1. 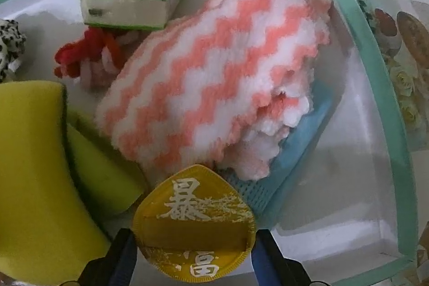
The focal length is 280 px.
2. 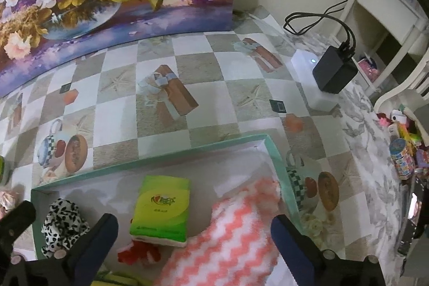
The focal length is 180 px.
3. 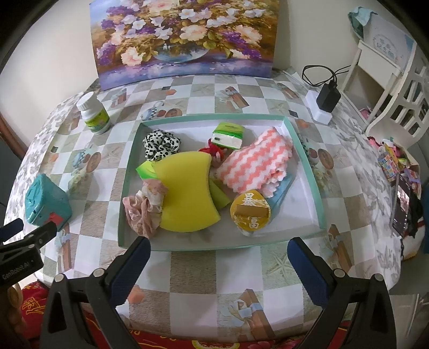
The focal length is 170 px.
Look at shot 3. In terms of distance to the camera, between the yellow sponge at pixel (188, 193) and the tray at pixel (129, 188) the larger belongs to the tray.
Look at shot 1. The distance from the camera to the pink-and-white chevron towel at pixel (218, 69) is 10 cm.
